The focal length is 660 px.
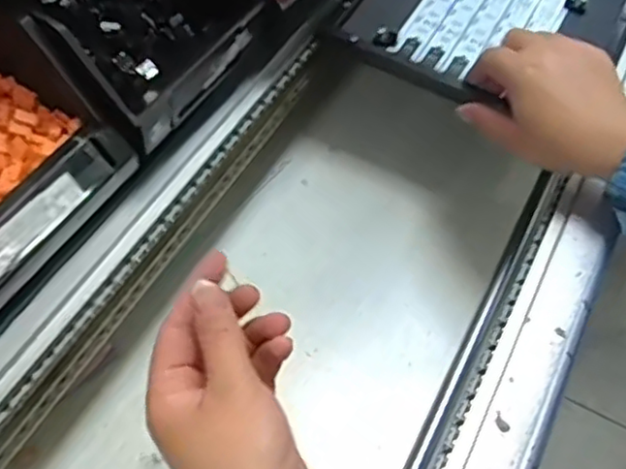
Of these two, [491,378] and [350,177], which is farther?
[350,177]

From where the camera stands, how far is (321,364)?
0.518 meters

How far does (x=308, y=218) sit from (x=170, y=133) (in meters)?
0.180

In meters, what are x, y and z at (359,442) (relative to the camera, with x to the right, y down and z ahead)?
(0.035, 0.155, 0.485)

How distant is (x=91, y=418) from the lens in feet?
1.599

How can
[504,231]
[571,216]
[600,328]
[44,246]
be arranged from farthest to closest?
[600,328] → [504,231] → [571,216] → [44,246]

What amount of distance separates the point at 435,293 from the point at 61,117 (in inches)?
12.16

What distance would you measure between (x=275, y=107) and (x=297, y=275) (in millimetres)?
143

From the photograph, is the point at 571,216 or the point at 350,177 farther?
the point at 350,177

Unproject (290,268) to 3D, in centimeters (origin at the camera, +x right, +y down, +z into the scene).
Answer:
(-1.9, 3.0, 57.4)

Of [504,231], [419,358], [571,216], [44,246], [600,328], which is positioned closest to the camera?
[44,246]

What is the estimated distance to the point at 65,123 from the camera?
424 mm

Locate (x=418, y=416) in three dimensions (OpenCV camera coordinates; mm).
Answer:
(81, 139, 494)

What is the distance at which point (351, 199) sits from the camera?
23.48 inches

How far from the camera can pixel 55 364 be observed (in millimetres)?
411

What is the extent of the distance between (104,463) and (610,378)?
39.07 inches

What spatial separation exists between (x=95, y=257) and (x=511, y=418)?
0.275m

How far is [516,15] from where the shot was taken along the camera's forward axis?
1.956 ft

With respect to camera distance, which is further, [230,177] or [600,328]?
[600,328]

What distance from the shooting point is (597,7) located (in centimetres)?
60.6

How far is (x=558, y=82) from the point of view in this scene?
1.449ft

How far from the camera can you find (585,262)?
0.443 meters

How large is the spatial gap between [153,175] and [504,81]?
256mm
